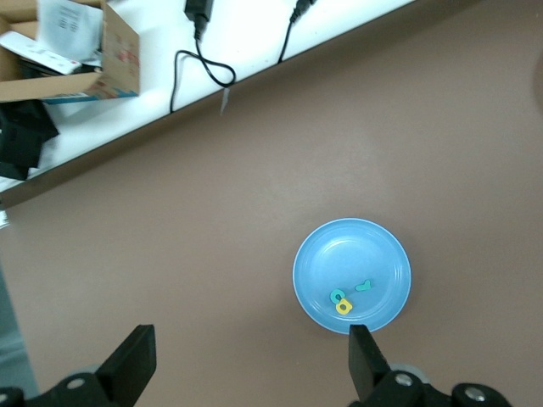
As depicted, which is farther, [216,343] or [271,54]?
[216,343]

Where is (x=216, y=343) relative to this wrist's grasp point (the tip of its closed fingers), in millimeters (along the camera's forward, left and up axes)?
(439, 95, -190)

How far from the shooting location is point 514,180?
1.792 feet

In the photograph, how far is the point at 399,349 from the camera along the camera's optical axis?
1.834ft

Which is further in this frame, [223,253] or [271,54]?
[223,253]

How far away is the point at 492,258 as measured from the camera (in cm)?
54.5

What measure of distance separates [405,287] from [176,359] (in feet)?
1.43

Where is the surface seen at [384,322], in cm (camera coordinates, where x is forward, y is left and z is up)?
(54.9, -18.5, -19.4)

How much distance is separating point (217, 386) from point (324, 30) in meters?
0.66

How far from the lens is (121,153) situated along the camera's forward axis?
648mm

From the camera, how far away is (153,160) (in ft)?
2.09

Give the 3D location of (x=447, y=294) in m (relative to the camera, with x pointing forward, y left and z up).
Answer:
(0.552, -0.293, -0.148)

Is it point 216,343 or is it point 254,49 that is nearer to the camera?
point 254,49

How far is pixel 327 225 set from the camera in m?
0.57

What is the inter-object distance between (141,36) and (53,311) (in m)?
0.56

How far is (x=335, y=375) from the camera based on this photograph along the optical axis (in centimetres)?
57.2

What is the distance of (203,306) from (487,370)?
1.631 ft

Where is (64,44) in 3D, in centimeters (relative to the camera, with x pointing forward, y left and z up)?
(49.9, 32.1, 24.9)

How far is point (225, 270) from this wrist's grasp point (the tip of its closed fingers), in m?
0.45

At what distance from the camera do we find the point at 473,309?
546 millimetres

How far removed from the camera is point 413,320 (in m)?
0.56

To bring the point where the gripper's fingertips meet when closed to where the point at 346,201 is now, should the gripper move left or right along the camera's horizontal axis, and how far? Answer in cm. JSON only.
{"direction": "right", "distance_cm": 13.9}

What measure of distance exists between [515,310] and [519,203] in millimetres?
177

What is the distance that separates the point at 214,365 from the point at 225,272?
0.17 m

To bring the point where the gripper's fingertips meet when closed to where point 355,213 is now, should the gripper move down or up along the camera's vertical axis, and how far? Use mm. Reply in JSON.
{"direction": "up", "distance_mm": 52}
